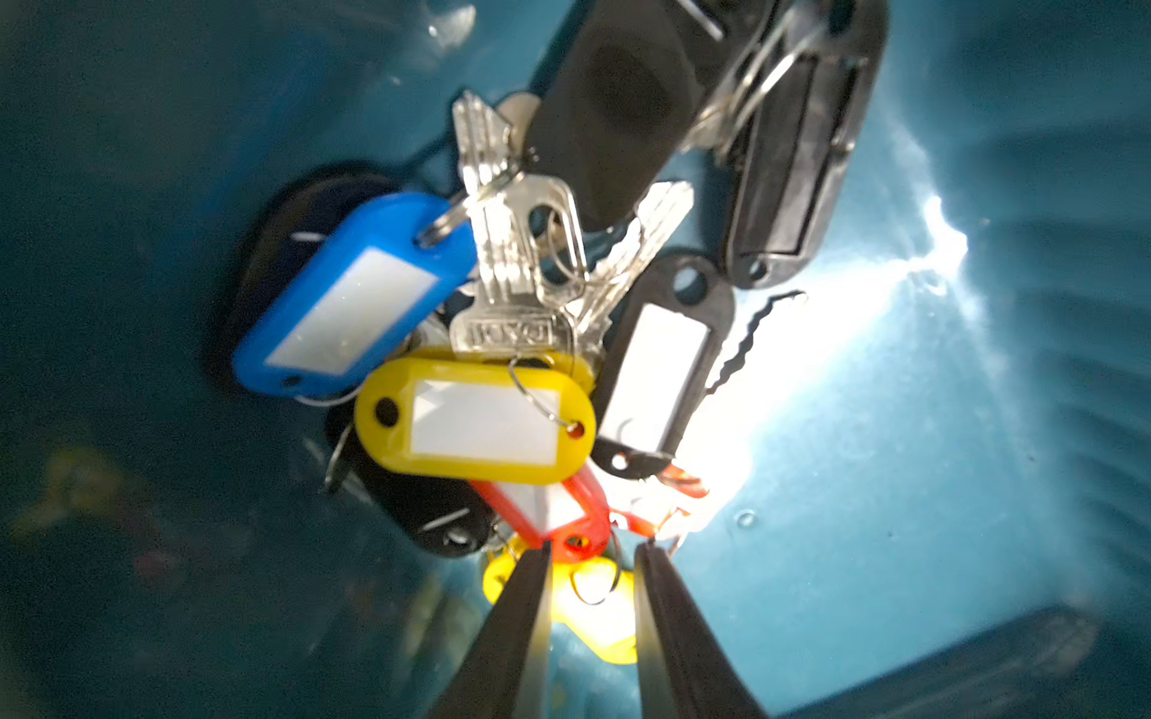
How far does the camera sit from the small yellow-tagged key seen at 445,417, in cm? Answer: It's about 7.9 centimetres away.
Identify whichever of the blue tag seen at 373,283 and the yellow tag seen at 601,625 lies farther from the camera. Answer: That would be the yellow tag.
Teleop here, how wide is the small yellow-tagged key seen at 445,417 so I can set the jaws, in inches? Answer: I'd put it at 0.9 inches.
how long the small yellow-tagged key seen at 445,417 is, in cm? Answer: Roughly 4.8 centimetres at its longest.
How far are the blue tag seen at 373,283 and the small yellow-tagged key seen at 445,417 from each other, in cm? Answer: Close to 2.8 centimetres.
